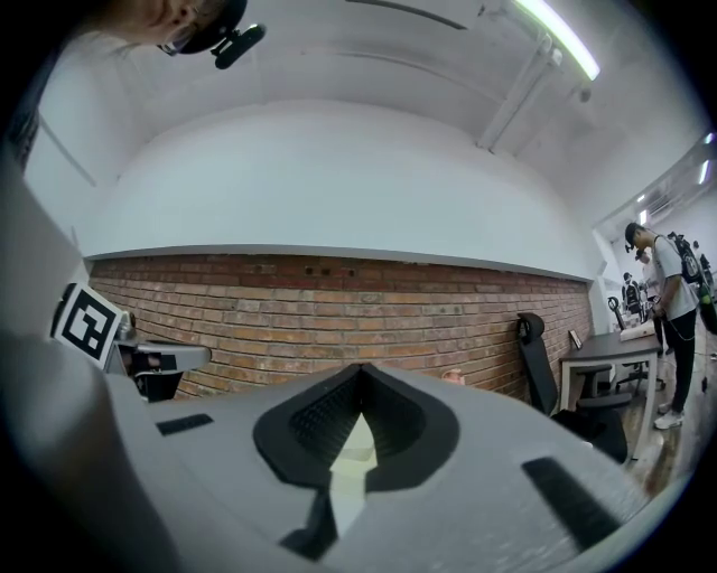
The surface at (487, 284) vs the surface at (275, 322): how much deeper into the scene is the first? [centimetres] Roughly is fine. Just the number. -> 22
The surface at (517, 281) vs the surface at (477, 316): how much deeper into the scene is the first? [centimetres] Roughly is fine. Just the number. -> 13
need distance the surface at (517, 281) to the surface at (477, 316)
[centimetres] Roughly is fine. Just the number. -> 51
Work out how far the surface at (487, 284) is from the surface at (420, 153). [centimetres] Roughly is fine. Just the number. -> 98
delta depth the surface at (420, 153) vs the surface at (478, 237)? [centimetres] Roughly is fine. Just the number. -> 19
